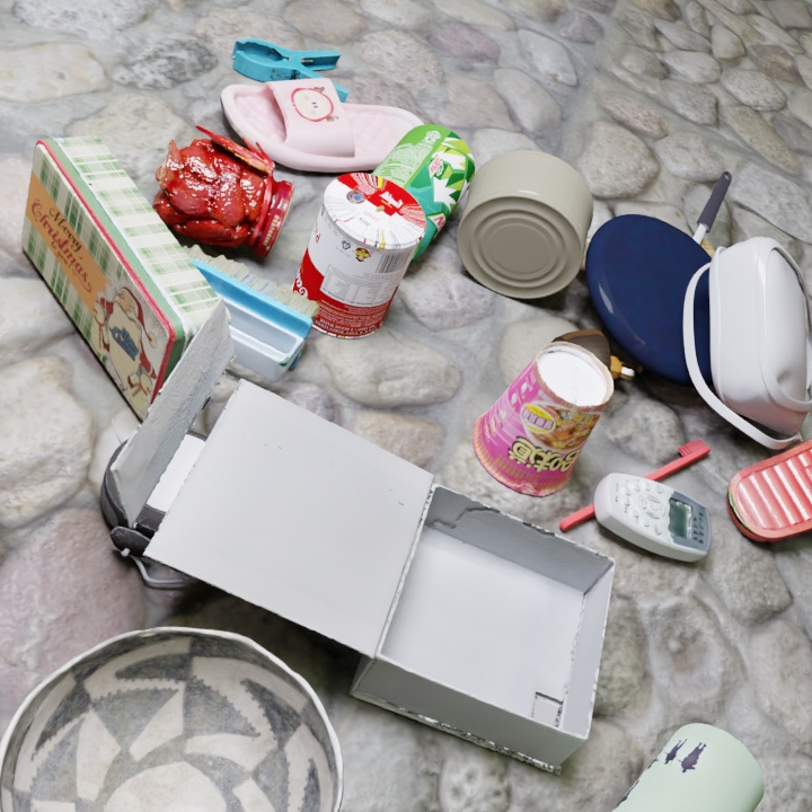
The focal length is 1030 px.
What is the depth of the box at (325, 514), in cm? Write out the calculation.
Opposite edges: (130, 437), (590, 735)
Actual size across the view ≈ 38.4 cm
Size in the image = √((590 - 130)² + (735 - 437)²) = 548 px
Distance from the camera = focal length · actual size / size in the image = 1030 · 38.4 / 548 = 72.2 cm
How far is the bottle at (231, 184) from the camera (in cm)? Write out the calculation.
Opposite edges: (157, 170), (287, 213)
Actual size across the view ≈ 11.8 cm
Size in the image = √((287 - 157)² + (213 - 170)²) = 137 px
Distance from the camera = focal length · actual size / size in the image = 1030 · 11.8 / 137 = 88.7 cm
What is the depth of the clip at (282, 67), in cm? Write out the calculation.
Opposite edges: (232, 61), (348, 90)
Actual size across the view ≈ 12.7 cm
Size in the image = √((348 - 232)² + (90 - 61)²) = 120 px
Distance from the camera = focal length · actual size / size in the image = 1030 · 12.7 / 120 = 109.0 cm
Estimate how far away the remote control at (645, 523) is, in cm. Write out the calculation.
Opposite edges: (594, 492), (711, 540)
Actual size across the view ≈ 11.0 cm
Size in the image = √((711 - 594)² + (540 - 492)²) = 126 px
Distance from the camera = focal length · actual size / size in the image = 1030 · 11.0 / 126 = 89.9 cm
